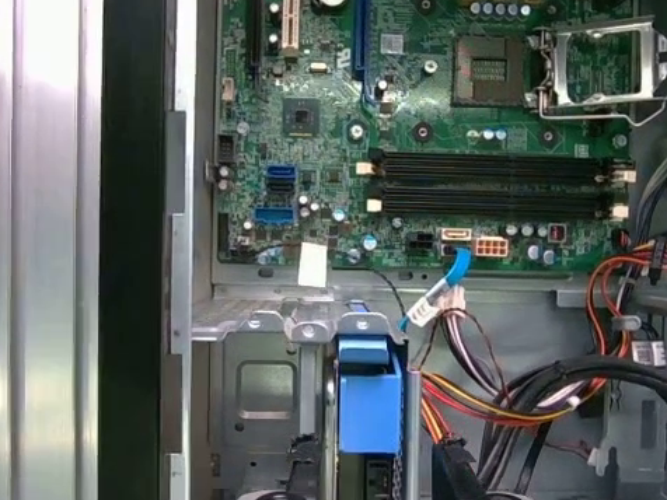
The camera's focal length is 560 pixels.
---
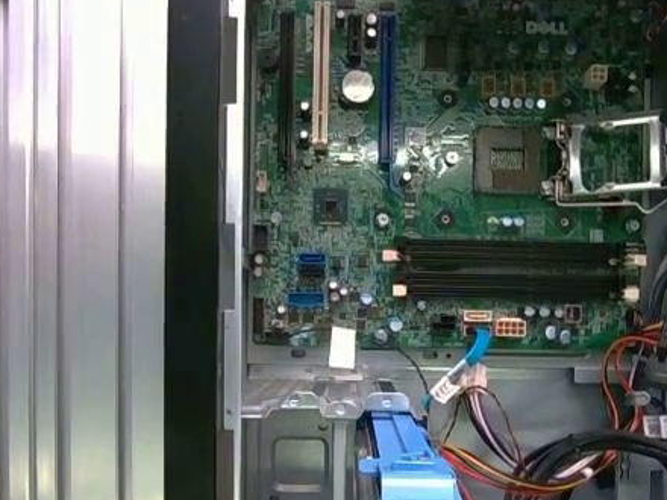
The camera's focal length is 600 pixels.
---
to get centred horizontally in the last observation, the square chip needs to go left.
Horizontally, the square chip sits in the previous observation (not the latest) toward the right.
